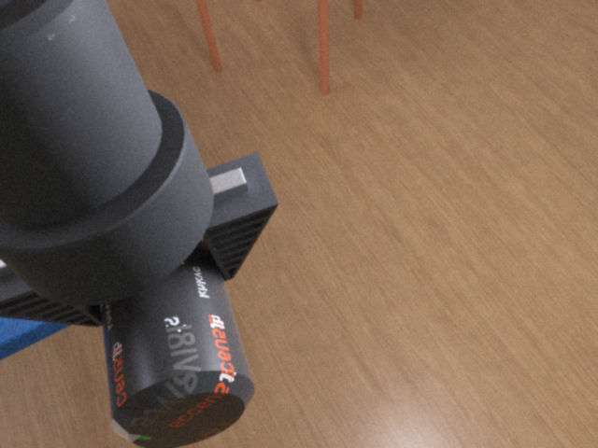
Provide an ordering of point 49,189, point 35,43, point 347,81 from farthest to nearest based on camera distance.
point 347,81, point 49,189, point 35,43

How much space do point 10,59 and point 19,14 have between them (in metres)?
0.012

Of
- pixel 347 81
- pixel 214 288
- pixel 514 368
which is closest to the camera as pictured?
pixel 214 288

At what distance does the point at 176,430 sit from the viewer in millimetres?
227

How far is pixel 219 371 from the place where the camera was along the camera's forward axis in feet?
0.699

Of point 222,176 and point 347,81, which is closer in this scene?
point 222,176

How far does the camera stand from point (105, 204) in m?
0.179

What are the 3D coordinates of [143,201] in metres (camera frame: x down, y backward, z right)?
(-0.008, -0.177, -0.051)

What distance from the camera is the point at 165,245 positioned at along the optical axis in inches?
7.55

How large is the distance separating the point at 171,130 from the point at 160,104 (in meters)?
0.018

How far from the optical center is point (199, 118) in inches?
67.15

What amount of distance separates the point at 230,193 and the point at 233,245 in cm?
2.5

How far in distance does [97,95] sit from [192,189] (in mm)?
53

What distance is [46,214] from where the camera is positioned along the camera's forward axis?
0.169 meters

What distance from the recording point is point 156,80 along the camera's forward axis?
5.919ft

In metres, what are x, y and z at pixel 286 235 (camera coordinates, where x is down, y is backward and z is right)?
(0.032, -1.465, -0.034)

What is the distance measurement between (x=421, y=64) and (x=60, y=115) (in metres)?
1.752

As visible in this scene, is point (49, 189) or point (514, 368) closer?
point (49, 189)

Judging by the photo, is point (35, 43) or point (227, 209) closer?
point (35, 43)

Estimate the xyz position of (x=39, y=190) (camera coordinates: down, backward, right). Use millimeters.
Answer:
(-10, -162, -78)

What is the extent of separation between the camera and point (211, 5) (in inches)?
78.29

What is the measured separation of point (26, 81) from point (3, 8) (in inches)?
0.76

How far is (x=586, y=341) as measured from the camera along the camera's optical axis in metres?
1.266
